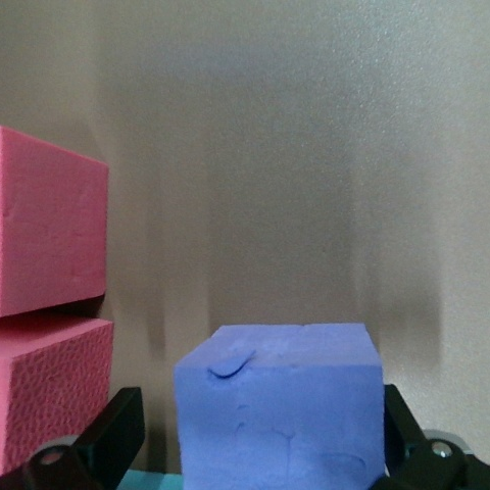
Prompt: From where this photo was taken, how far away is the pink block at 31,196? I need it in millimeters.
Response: 133

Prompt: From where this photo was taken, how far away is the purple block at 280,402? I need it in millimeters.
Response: 105

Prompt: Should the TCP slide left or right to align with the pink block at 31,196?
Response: left

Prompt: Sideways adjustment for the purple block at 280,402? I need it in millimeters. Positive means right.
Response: 9

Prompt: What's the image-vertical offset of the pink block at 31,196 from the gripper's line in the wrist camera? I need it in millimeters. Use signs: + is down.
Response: -80

